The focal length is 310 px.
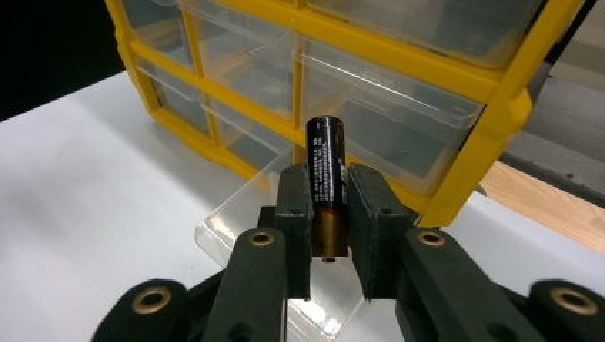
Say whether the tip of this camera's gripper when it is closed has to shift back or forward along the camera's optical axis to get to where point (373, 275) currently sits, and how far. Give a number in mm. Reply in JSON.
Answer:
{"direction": "back", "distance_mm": 38}

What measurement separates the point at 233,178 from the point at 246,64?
0.524ft

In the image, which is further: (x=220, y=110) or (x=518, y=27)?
(x=220, y=110)

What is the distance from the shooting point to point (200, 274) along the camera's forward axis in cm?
29.6

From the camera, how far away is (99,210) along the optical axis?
342mm

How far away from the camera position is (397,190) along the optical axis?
0.716 feet

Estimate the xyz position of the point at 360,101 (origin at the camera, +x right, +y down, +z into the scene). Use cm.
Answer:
(3.8, -4.4, 20.0)

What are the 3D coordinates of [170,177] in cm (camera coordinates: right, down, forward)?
(-15.9, 0.8, 37.5)

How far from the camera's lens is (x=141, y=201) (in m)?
0.351

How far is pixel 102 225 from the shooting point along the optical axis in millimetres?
328

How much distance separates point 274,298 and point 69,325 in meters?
0.309

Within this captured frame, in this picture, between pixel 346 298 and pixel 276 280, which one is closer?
pixel 276 280

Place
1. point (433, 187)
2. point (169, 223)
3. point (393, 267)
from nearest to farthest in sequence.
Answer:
point (393, 267), point (433, 187), point (169, 223)

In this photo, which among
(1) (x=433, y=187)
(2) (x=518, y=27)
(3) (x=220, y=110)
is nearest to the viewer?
(2) (x=518, y=27)

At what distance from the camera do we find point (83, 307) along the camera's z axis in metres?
0.273

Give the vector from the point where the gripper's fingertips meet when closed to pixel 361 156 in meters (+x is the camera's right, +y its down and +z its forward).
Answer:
(0.035, -0.017, 0.117)

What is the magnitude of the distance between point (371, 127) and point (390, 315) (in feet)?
0.575

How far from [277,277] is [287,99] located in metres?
0.206

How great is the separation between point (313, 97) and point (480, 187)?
0.294 meters

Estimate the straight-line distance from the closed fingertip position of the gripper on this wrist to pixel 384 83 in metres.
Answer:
0.089

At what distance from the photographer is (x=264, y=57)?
0.235m

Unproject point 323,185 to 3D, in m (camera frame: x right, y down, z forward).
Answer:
(0.007, 0.005, 0.102)

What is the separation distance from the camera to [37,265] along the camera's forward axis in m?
0.298

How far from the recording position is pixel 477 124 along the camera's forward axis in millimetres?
152

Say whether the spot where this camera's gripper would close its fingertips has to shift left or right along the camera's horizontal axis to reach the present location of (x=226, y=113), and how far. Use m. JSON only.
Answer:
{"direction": "left", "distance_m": 0.083}

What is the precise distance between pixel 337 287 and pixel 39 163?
0.392 m
